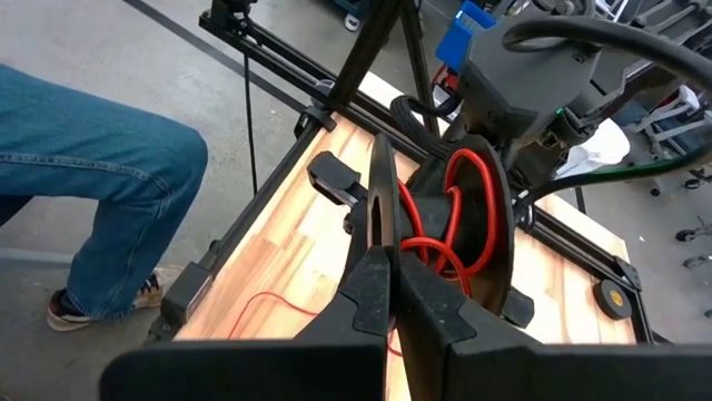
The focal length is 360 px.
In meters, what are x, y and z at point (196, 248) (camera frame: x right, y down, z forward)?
(-0.535, 0.153, 1.191)

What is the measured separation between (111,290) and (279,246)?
0.554m

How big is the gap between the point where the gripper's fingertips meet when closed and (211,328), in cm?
33.5

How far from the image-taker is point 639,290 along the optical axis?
2.454 feet

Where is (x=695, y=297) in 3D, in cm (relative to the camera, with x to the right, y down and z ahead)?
(233.9, 65.8, 247.0)

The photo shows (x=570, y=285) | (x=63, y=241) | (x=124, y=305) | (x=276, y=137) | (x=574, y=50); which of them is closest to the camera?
(x=574, y=50)

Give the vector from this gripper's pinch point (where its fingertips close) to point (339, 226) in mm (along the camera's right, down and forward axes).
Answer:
(-36, 16, 415)

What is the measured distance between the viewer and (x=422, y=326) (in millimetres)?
72

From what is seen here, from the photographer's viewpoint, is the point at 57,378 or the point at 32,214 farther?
the point at 32,214

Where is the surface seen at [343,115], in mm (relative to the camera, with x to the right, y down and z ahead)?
(-26, -160, 661)

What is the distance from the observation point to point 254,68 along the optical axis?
5.865 feet

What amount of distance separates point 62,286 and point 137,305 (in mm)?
199

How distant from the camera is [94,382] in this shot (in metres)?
0.868

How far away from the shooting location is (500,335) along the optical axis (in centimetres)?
5.9

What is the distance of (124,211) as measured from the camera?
2.113 feet

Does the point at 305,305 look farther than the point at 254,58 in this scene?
No

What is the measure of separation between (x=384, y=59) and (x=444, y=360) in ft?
8.076

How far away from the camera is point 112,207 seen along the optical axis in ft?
2.131

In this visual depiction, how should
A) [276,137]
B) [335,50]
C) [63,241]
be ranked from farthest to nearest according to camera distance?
[335,50] > [276,137] > [63,241]

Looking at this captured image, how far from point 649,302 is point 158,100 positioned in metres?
2.886

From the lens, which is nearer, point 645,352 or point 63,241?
point 645,352

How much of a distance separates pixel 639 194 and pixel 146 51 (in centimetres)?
364.4

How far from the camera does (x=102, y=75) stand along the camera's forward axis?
4.558 ft

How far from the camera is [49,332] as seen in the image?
2.886 ft

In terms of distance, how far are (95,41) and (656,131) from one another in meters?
3.808

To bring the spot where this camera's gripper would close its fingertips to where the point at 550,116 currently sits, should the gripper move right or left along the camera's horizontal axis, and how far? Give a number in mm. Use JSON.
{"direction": "right", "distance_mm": 93}

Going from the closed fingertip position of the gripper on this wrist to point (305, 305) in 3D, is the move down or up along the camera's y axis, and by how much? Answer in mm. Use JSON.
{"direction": "down", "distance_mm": 106}
